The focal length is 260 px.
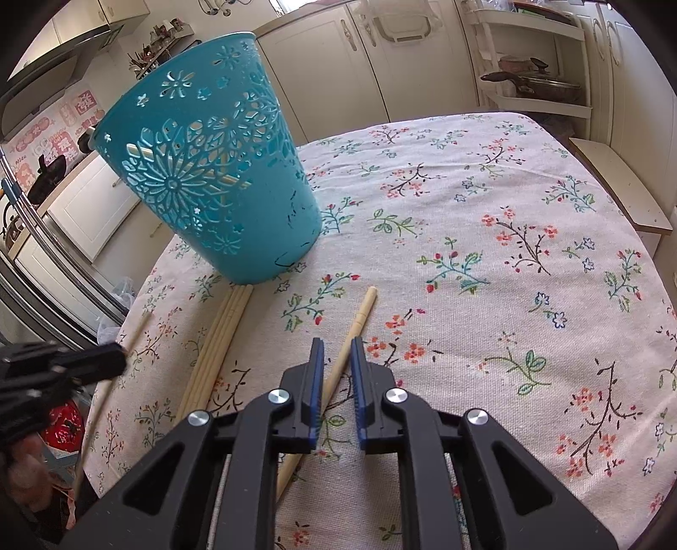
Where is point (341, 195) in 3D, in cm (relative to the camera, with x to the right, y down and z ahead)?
(0.2, -8.2, 23.3)

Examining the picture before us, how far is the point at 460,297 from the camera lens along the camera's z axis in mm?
131

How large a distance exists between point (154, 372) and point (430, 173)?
0.30 m

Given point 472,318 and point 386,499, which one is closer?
point 386,499

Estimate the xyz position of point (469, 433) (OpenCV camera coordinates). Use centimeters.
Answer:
(3.8, 4.3, 5.9)

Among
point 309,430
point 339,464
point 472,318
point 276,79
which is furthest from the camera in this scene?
point 276,79

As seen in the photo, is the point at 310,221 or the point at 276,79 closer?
the point at 310,221

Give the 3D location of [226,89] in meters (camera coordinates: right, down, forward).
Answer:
(-0.059, -0.102, 0.099)

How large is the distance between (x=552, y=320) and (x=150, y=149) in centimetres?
22.8

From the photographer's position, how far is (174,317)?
21.0 cm

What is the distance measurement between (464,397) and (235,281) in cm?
18.0

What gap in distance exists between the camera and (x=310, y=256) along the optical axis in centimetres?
19.5

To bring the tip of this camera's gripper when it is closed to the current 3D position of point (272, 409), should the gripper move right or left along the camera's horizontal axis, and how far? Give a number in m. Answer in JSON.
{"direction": "left", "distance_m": 0.022}

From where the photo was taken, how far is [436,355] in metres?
0.12

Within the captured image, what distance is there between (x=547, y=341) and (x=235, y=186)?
0.618 ft

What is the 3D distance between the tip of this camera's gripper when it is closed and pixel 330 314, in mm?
34

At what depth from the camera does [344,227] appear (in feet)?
0.66

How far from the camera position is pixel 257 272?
189 millimetres

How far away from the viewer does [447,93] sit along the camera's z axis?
72.6cm

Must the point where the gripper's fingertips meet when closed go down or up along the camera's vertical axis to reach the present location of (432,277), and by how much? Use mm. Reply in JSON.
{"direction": "up", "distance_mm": 40}

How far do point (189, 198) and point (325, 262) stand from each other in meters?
0.10

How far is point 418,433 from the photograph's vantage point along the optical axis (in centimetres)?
6.2

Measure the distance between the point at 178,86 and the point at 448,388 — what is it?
0.637 ft

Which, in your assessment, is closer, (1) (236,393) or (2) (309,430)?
(2) (309,430)

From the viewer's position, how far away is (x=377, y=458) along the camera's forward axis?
0.10 m

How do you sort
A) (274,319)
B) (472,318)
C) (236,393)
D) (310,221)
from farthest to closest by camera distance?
(310,221) > (274,319) > (236,393) > (472,318)

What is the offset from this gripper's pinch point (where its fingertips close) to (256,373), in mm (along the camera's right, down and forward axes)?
(-51, 18, 18)
